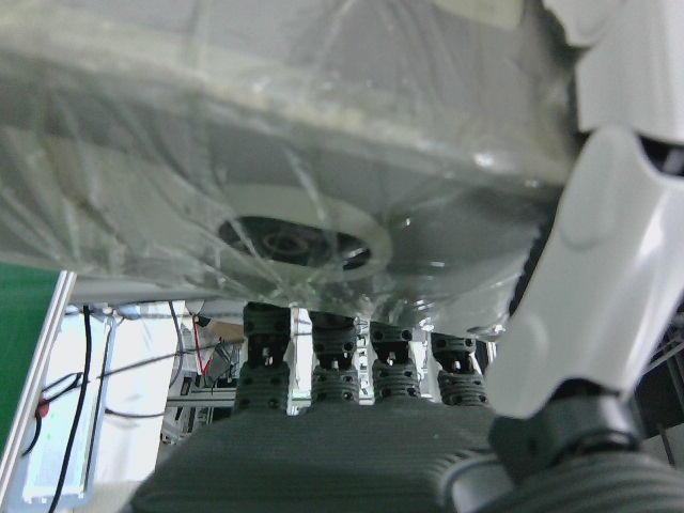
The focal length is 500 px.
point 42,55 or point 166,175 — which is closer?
point 42,55

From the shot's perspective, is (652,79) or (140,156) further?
(140,156)

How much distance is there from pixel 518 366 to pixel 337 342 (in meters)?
0.123

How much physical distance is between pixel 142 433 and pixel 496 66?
1104 mm

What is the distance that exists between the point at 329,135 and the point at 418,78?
0.019 meters

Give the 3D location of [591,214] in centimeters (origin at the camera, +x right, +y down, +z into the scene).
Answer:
(3.4, -0.6, 6.8)

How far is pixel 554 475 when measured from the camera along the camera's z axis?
0.063 metres

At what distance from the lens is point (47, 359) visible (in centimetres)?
31.5

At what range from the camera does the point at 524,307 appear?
0.075m

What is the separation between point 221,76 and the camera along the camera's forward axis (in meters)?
0.078

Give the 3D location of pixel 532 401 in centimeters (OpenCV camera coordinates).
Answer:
(2.7, 2.0, 7.0)

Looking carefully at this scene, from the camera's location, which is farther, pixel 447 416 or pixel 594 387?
pixel 447 416

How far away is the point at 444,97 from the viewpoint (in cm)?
8.3

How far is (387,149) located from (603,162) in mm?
32

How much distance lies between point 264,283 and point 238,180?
41 millimetres

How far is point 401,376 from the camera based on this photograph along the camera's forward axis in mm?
183

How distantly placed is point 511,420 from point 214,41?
7.5cm

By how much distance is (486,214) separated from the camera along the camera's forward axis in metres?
0.093

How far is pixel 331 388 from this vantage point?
0.185m

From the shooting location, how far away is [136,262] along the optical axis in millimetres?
126

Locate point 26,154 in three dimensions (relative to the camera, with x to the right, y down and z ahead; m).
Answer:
(-0.059, -0.020, 0.092)
